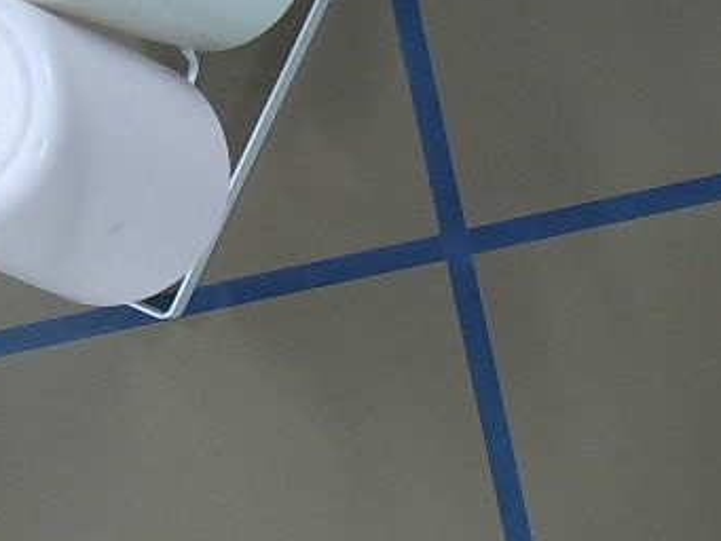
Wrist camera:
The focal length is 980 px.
What depth does the camera see point (32, 3) at?
24.1 cm
Depth estimate for point (333, 146), please.
40.4 cm
how far away is point (333, 146) from point (32, 3)
17.7 cm
